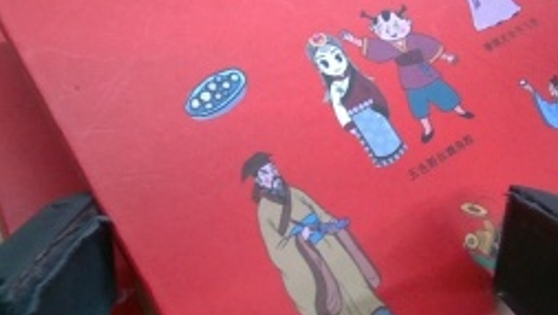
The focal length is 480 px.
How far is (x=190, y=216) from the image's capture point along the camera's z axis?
3.27 inches

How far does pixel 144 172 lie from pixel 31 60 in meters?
0.029

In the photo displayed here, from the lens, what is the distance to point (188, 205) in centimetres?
8.4

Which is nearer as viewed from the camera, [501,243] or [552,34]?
[501,243]

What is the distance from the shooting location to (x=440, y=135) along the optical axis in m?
0.104

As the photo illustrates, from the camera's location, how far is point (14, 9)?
0.289 ft

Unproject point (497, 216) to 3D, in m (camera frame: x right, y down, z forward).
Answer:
(0.045, 0.012, 0.101)

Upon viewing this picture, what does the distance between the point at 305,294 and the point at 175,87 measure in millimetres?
45

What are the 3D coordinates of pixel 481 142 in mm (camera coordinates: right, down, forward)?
(44, -3, 106)

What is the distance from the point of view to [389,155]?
0.324 ft

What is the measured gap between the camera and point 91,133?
0.084m

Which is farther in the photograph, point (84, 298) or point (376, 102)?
point (376, 102)

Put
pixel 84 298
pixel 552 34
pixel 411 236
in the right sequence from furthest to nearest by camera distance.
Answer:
pixel 552 34, pixel 411 236, pixel 84 298

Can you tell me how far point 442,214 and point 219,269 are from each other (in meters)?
0.046

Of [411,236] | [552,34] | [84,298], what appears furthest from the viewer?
[552,34]

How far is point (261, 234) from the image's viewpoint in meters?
0.085

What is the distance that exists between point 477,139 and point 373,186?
0.028 m

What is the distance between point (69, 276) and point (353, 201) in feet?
0.172

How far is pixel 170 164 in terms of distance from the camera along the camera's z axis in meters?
0.085

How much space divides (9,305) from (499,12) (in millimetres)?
124

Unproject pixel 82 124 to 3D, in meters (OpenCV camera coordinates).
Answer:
(-0.035, -0.006, 0.084)

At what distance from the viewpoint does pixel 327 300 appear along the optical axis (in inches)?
3.33
